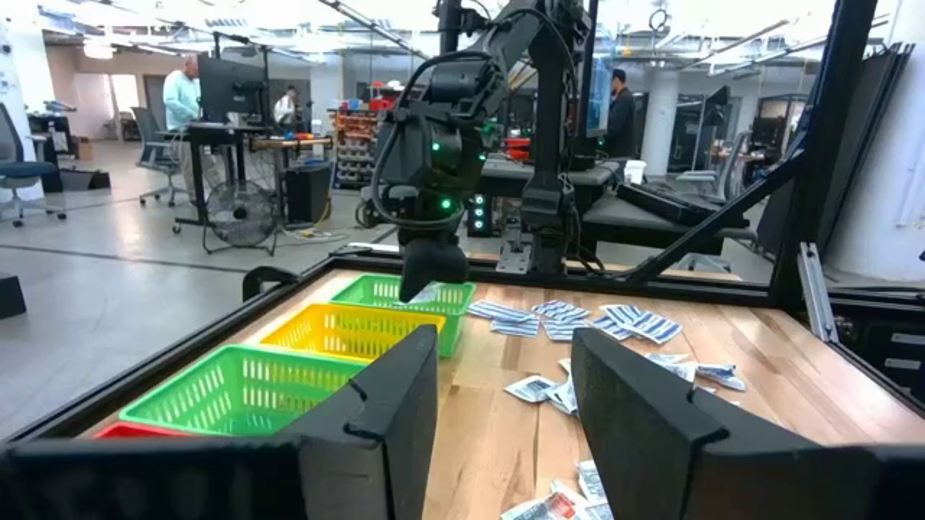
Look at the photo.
Question: What lateral and vertical jog brings the TCP onto the line toward the green basket at [249, 389]? I need it in cm.
Answer: 19.3 to the left, 17.9 down

Question: how far forward along the tool axis is the green basket at [249, 389] relative to the finger tips
I need it in cm. Leave out the unit.
Answer: 23.2

